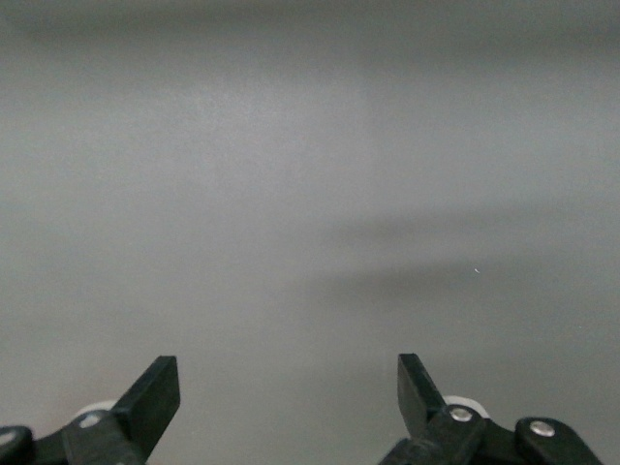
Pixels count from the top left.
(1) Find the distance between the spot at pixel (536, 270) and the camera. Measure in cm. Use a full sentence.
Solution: From the viewpoint of this photo, the spot at pixel (536, 270) is 51.3 centimetres away.
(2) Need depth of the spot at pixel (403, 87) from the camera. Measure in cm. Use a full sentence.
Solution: The scene depth at the spot at pixel (403, 87) is 46.7 centimetres.
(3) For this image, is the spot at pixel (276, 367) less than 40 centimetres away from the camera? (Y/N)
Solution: N.
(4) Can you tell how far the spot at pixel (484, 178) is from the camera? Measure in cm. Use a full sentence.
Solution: Seen from the camera, the spot at pixel (484, 178) lies at a depth of 48.9 centimetres.
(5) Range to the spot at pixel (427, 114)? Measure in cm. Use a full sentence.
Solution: From the viewpoint of this photo, the spot at pixel (427, 114) is 47.3 centimetres away.
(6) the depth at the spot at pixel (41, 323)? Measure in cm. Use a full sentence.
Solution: From the lens, the spot at pixel (41, 323) is about 53.6 centimetres away.
